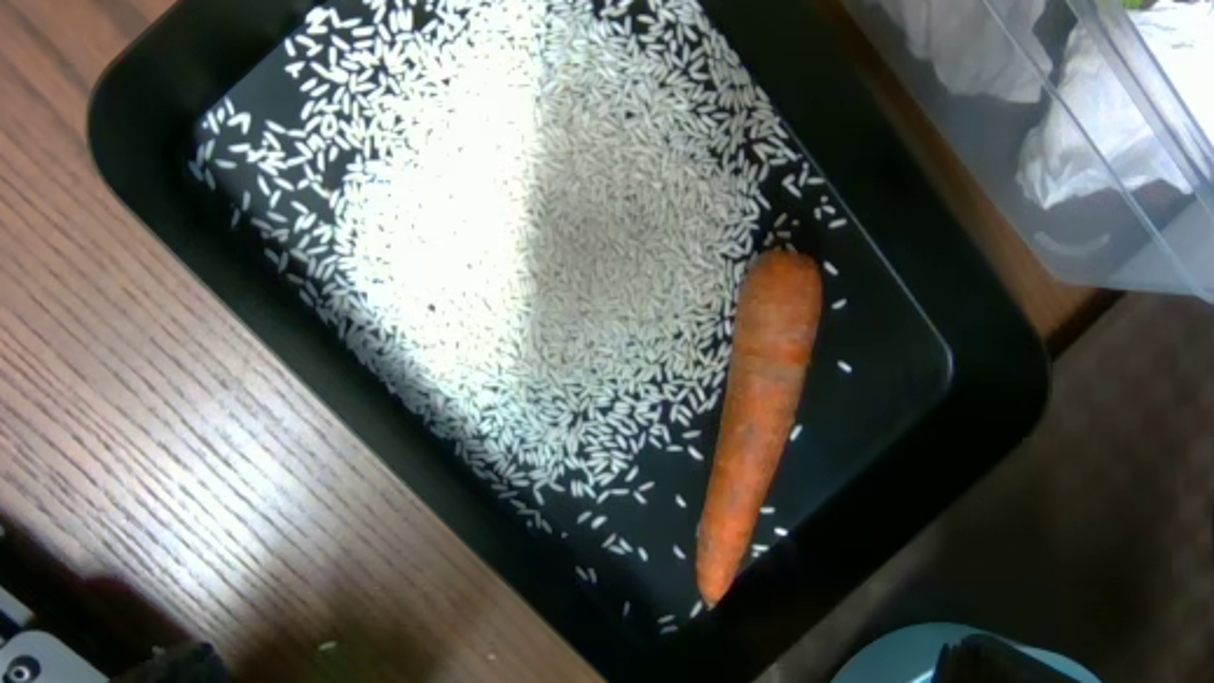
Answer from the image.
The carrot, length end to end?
I make the carrot about 12.2 centimetres.
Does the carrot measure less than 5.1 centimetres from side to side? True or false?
True.
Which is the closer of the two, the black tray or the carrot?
Looks like the carrot.
